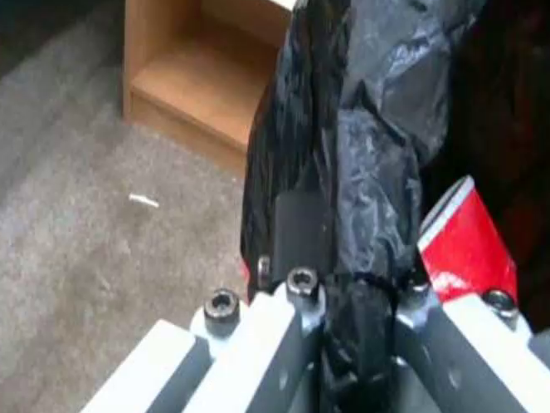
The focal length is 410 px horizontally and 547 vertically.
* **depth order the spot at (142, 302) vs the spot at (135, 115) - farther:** the spot at (135, 115)
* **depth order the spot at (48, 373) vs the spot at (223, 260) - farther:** the spot at (223, 260)
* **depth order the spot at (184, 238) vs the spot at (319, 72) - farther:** the spot at (184, 238)
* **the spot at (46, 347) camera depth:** 21 inches
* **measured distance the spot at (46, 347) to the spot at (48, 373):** 1 inch
